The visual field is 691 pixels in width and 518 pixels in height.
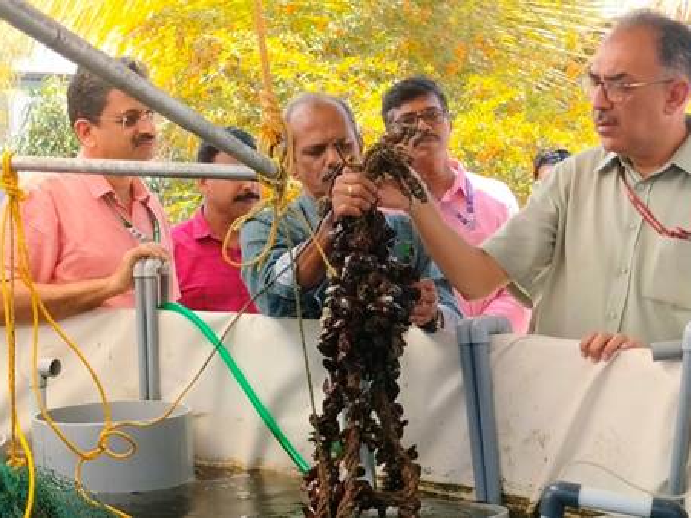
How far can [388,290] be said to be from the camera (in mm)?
3247

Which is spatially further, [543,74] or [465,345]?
[543,74]

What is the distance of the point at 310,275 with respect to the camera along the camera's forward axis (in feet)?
13.4

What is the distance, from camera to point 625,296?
4.19 meters

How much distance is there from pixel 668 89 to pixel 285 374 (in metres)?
1.59

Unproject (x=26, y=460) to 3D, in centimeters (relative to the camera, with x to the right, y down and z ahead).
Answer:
(-86, 54, 349)

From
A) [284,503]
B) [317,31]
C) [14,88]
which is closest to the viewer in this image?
[284,503]

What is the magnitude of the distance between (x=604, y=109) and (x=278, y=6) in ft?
34.8

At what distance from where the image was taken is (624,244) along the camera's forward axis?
4253 millimetres

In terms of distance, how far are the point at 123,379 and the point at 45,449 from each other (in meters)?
0.75

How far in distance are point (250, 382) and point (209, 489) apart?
18.9 inches

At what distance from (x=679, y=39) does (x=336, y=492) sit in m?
2.04

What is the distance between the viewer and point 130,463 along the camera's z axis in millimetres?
4040

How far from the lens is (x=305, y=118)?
4639mm

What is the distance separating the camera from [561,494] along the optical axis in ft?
9.68

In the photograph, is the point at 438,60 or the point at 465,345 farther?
the point at 438,60

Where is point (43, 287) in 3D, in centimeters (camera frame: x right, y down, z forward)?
(-110, 10, 473)

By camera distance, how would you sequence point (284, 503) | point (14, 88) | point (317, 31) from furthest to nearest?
point (14, 88)
point (317, 31)
point (284, 503)

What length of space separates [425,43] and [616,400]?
11803mm

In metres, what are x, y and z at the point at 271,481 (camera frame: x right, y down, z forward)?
(-0.25, 0.74, 4.36)

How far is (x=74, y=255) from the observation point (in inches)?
192

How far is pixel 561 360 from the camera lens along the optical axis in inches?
151

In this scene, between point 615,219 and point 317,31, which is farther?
point 317,31
